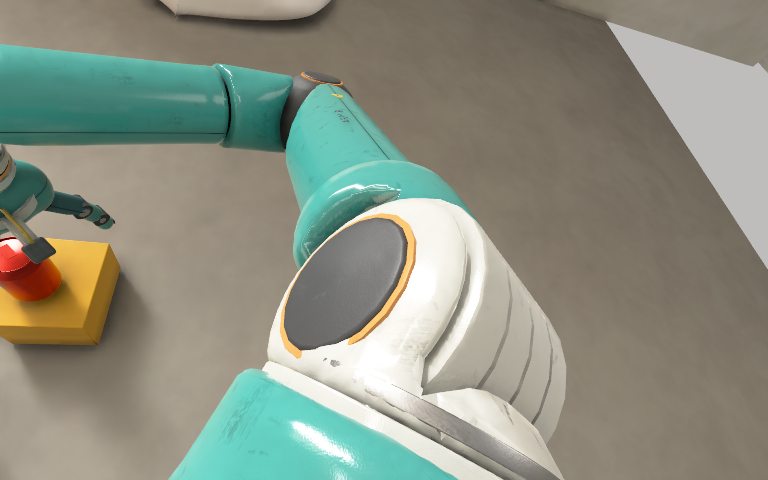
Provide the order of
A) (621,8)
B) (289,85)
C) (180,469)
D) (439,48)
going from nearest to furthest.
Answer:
1. (180,469)
2. (289,85)
3. (439,48)
4. (621,8)

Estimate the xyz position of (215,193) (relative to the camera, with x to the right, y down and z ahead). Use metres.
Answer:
(-0.407, -0.112, 0.966)

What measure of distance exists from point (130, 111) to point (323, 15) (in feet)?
4.479

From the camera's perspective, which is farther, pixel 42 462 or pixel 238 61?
pixel 238 61

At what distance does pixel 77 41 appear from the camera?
3.470 ft

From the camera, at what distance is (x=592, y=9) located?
2287 millimetres

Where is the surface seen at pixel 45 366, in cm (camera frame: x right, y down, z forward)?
(-58.6, 21.9, 69.3)

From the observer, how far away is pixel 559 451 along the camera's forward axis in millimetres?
921

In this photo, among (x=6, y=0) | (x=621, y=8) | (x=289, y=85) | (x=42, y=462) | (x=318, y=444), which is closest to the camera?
(x=318, y=444)

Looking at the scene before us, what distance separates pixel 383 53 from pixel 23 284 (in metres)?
1.279

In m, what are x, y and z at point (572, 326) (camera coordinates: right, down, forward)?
(0.527, 0.242, 1.119)

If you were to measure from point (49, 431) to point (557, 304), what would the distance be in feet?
3.795

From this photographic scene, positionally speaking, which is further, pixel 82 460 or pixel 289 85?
pixel 82 460

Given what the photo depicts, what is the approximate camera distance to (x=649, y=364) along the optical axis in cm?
114.1

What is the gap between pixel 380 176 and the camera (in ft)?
0.661

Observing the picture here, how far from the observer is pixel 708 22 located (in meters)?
2.469

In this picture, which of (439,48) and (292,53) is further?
(439,48)

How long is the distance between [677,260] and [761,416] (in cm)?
51.5

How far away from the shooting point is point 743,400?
1.189 m

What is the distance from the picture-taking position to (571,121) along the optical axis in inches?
65.66

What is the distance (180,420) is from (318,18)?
1354 millimetres

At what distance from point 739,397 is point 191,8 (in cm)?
201.7

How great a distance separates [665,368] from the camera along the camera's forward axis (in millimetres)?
1153
